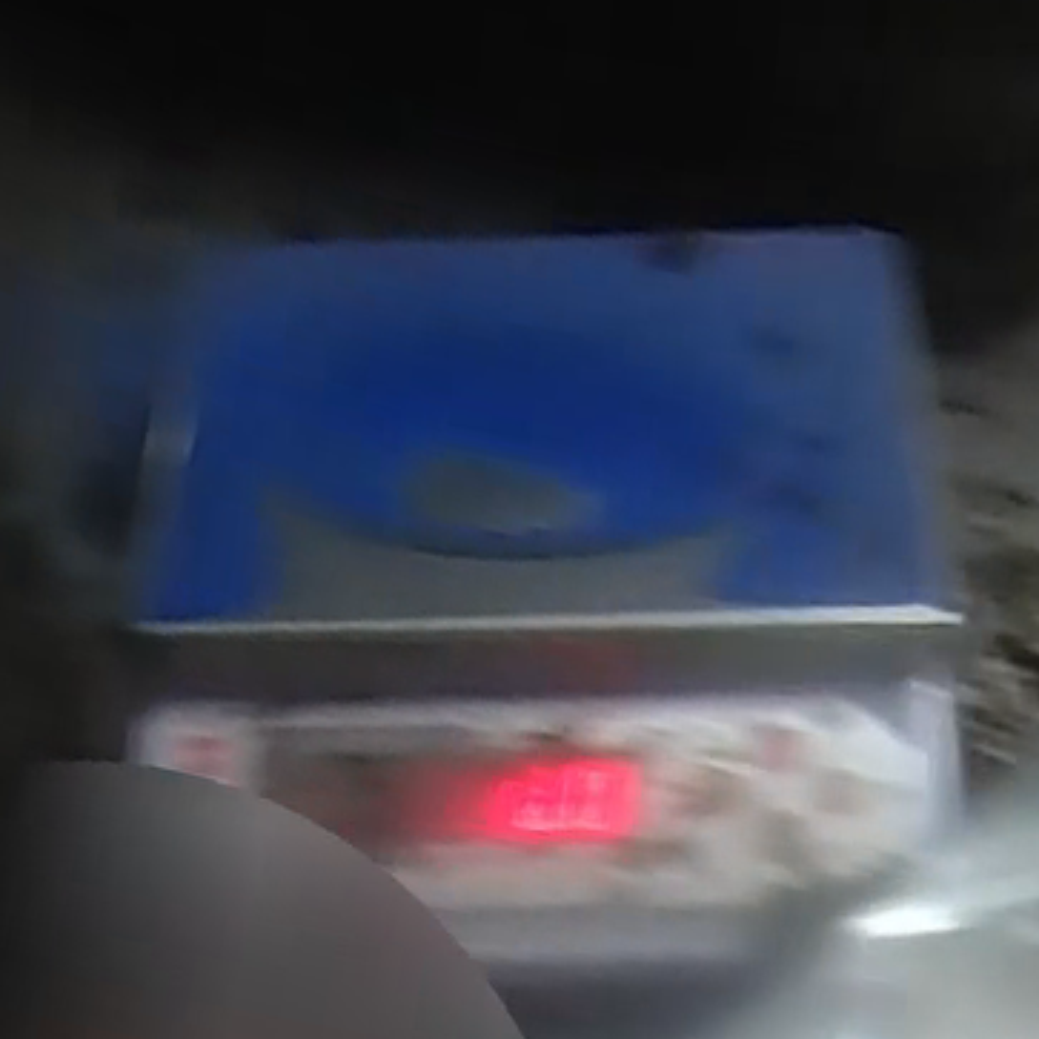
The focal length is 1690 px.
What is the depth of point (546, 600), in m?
0.564
